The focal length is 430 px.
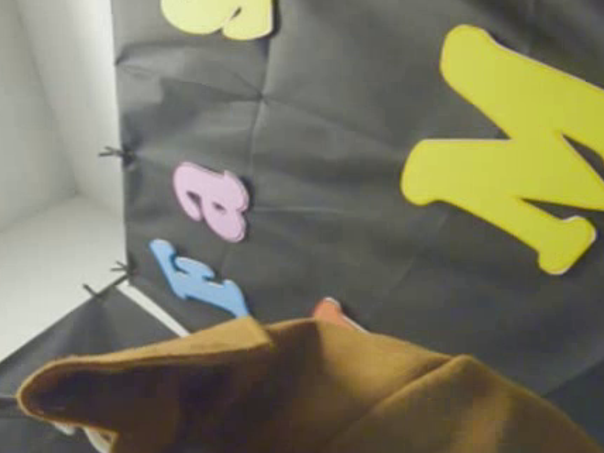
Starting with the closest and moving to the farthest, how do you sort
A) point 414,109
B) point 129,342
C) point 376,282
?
point 414,109 < point 376,282 < point 129,342

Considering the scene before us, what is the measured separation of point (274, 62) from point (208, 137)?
22.6cm

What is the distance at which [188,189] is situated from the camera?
0.806 metres

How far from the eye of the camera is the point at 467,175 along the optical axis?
49.5 cm

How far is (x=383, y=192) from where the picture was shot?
0.598 metres

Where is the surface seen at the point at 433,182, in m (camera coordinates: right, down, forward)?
(0.181, -0.075, 0.533)

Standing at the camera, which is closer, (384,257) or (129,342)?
(384,257)

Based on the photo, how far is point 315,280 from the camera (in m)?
0.745

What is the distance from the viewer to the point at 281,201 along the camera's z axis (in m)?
0.707

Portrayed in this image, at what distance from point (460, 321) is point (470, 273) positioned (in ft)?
0.308

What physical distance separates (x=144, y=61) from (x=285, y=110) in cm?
28.7

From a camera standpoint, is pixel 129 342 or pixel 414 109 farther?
pixel 129 342

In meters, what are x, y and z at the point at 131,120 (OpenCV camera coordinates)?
(-0.313, -0.254, 0.788)

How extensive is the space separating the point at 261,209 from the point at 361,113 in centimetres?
29.2

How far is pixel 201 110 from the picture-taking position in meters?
0.686

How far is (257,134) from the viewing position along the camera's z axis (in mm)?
655

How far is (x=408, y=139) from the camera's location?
0.518m

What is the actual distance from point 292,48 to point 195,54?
0.181 m

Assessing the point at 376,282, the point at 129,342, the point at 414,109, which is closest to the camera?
the point at 414,109

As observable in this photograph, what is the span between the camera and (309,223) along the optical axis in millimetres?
698

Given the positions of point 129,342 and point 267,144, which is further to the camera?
point 129,342

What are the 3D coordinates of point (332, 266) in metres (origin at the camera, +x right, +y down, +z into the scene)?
(0.051, 0.071, 0.714)

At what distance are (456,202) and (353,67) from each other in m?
0.222
